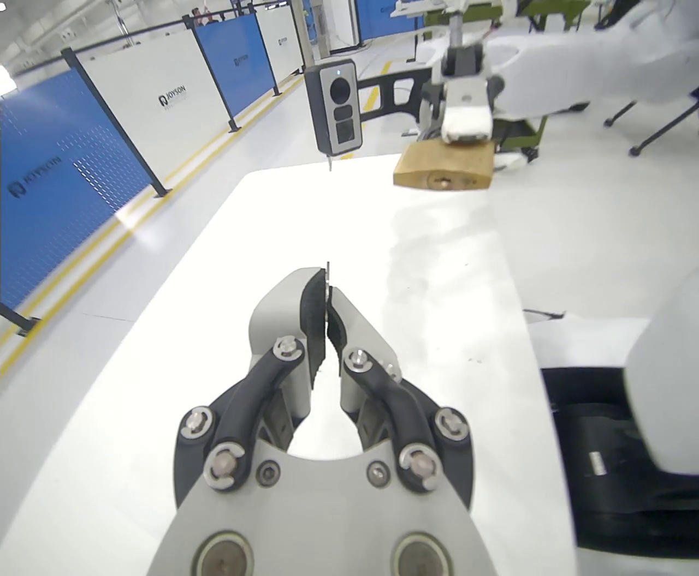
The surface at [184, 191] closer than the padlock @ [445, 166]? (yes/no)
No
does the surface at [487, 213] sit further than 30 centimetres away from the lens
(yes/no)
Yes
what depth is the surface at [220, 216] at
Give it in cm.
The camera is 61.3 centimetres from the surface at [220, 216].
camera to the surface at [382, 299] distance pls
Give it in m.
0.373 metres.
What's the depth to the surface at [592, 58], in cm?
Looks like 22.5 centimetres.
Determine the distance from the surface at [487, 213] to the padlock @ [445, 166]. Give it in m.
~0.394 metres
